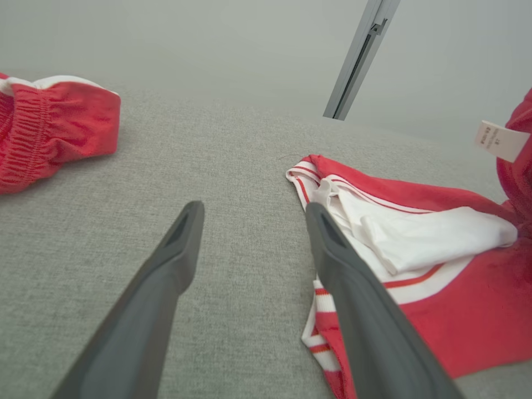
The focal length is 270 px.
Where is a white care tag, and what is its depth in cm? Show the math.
Location: (501, 141)
Endpoints: (496, 157), (505, 127)
Apparent span = √((505 - 496)² + (157 - 127)²) = 31 px
True span ≈ 2.3 cm
Distance from the camera = focal length × true span / apparent span = 270 × 2.3 / 31 = 20.0 cm
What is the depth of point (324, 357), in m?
0.140
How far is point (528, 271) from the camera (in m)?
0.210
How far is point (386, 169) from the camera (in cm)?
30.4
